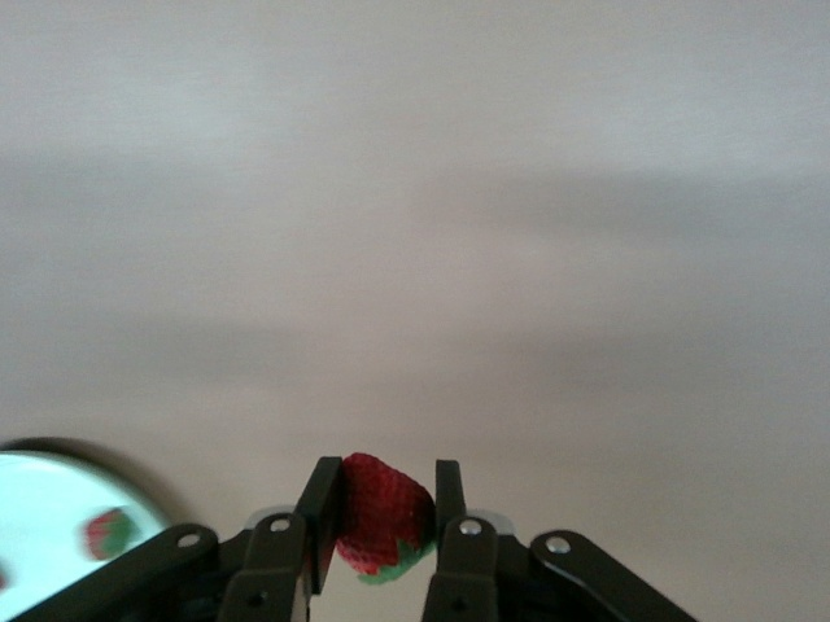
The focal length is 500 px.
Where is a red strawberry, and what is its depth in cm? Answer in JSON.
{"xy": [383, 518], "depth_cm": 13.8}
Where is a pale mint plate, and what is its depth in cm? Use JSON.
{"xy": [33, 512], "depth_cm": 34.9}
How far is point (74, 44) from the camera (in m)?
0.262
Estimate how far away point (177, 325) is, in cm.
30.9
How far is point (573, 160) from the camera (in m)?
0.274
